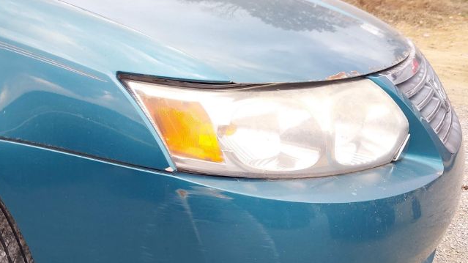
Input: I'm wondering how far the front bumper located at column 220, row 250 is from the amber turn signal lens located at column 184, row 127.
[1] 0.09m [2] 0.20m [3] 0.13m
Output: 2
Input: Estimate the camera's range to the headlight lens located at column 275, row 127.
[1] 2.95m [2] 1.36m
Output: 2
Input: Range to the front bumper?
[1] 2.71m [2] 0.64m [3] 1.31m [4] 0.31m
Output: 3
